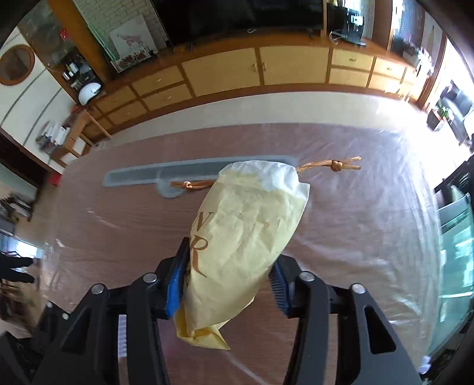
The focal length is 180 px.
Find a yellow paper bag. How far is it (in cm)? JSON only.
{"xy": [245, 224], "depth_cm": 9.7}
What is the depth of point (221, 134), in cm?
21.6
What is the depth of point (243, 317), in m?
0.135
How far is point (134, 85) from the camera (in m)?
1.160
